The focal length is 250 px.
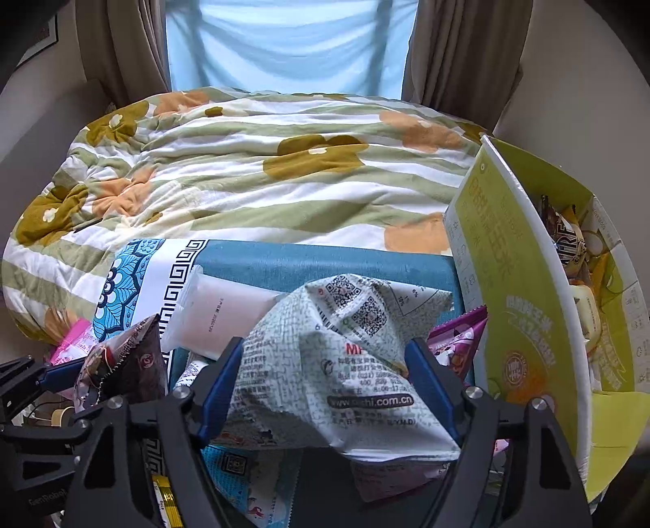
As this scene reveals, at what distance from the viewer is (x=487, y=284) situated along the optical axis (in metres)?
0.174

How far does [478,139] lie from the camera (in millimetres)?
751

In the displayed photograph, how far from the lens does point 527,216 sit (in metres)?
0.120

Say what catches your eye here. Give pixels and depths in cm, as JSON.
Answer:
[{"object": "yellow-green cardboard box", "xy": [516, 293], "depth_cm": 13.5}, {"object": "purple packet", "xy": [459, 345], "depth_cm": 11.6}, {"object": "flowered quilt", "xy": [252, 171], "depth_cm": 56.6}]

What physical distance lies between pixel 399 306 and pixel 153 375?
0.479ft

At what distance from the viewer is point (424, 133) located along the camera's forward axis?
65.6 centimetres

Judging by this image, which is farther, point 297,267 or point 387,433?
point 297,267

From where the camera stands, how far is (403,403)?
67 mm

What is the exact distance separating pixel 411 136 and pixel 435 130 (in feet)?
0.339

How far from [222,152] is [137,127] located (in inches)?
18.38

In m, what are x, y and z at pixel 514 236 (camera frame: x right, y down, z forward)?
(0.132, -0.028, 0.137)

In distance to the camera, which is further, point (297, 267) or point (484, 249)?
point (297, 267)

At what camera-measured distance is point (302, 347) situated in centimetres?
8.0

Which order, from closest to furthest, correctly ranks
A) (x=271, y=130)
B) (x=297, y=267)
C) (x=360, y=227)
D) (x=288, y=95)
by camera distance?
(x=297, y=267) < (x=360, y=227) < (x=271, y=130) < (x=288, y=95)

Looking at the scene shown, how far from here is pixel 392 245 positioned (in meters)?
0.447

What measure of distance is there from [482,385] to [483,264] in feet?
0.337

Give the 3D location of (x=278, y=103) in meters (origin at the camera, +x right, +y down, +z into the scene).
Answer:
(-0.174, -0.629, 0.729)

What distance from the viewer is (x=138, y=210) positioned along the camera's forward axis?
523mm
